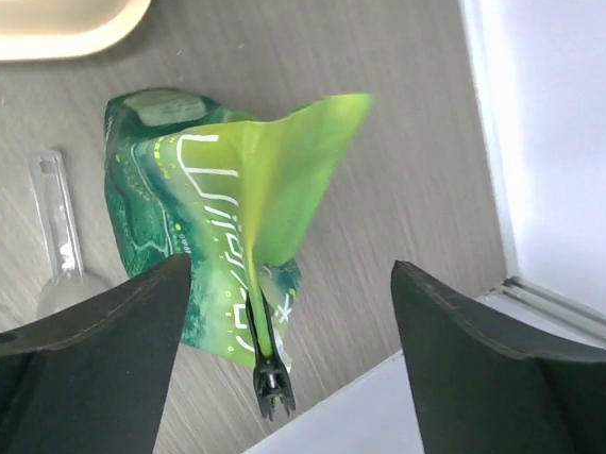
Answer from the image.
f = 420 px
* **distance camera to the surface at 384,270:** 0.519m
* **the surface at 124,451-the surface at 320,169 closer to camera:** the surface at 124,451
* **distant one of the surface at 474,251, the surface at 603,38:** the surface at 474,251
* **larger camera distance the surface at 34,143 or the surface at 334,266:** the surface at 334,266
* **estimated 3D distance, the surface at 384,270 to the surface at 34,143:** 0.390m
